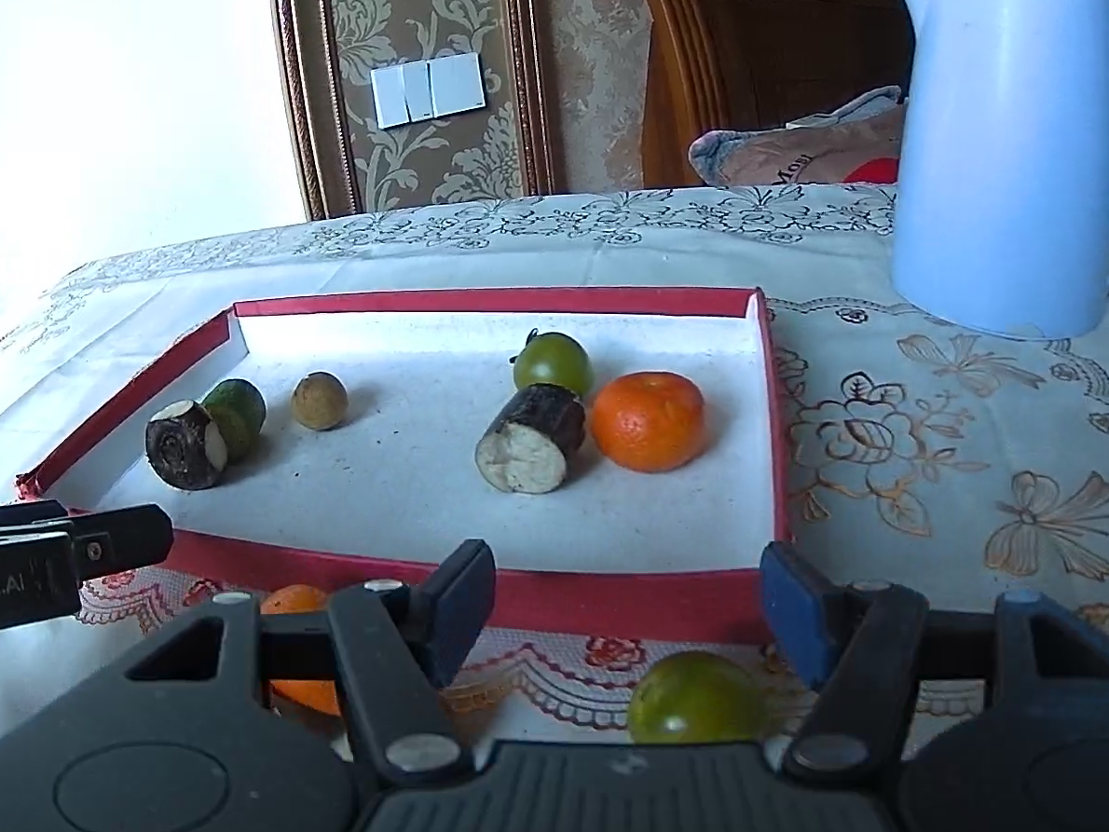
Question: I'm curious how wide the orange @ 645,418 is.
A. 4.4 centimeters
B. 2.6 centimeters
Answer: A.

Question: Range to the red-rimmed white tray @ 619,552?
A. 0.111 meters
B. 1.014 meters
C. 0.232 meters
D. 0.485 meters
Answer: C.

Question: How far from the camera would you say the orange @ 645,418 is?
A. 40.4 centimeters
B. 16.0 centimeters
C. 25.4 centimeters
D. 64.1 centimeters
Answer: C.

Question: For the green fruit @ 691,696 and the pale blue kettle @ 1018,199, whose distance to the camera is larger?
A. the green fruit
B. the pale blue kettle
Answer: B.

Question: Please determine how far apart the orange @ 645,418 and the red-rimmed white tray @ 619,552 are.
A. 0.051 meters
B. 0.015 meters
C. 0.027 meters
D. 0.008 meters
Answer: A.

